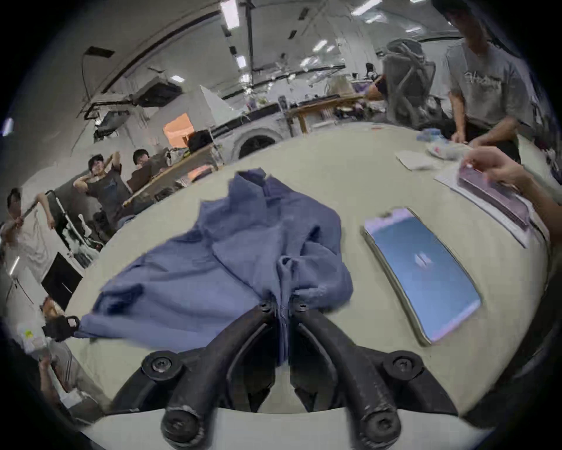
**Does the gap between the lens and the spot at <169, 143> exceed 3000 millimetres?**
yes

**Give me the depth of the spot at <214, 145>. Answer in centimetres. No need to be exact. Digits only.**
115

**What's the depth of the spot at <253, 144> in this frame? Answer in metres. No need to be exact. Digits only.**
1.24

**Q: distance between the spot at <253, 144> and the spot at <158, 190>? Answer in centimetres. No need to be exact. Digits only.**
101

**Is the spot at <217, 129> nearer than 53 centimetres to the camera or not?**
no

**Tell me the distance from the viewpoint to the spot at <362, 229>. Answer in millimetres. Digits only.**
183

